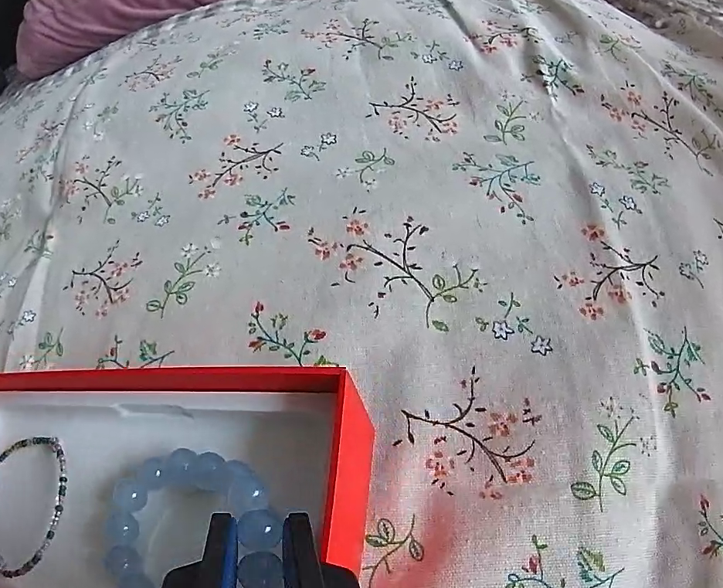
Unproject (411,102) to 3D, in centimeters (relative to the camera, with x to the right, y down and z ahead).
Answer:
(3.5, -12.2, 28.5)

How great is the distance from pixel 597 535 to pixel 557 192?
165 mm

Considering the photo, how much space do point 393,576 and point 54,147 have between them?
384 millimetres

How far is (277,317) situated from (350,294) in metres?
0.035

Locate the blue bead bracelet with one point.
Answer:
(184, 519)

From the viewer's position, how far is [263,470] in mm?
128

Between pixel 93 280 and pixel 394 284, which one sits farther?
pixel 93 280

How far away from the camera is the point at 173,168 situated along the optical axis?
28.8 cm

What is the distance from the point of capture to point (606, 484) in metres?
0.150

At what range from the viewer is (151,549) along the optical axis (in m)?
0.121

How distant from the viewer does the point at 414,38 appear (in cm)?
30.6

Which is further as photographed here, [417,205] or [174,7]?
[174,7]

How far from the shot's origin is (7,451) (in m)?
0.150

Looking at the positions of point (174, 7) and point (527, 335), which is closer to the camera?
point (527, 335)

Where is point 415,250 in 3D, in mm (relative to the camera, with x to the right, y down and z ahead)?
(26, -21, 225)

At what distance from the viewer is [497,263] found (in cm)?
21.5

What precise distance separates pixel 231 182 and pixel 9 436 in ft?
0.614

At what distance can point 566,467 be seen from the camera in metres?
0.156
